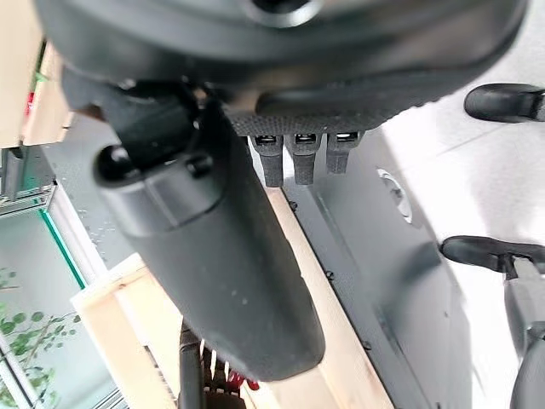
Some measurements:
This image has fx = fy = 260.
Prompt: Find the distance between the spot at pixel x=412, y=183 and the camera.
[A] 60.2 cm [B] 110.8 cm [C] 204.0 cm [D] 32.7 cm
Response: A

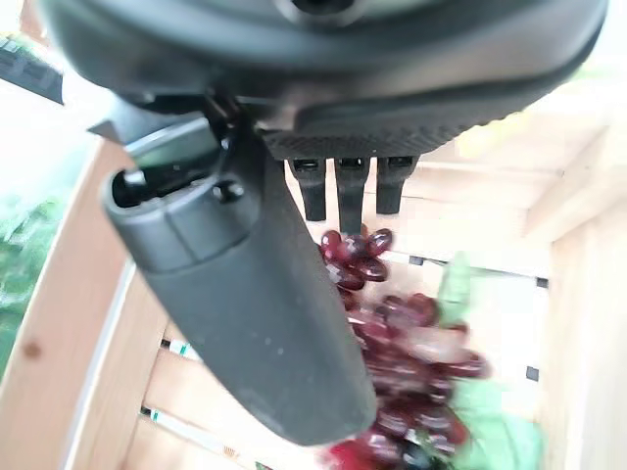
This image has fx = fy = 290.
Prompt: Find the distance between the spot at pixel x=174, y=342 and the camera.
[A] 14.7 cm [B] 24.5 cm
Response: B

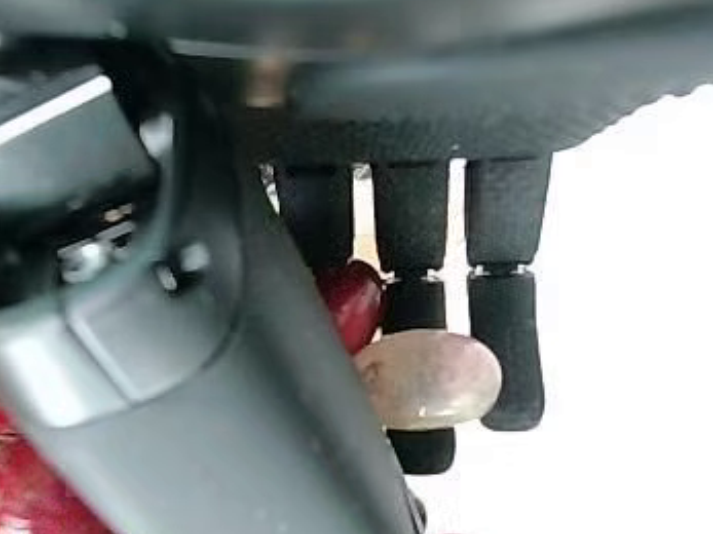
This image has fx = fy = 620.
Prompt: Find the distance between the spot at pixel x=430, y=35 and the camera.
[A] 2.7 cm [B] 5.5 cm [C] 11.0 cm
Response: B

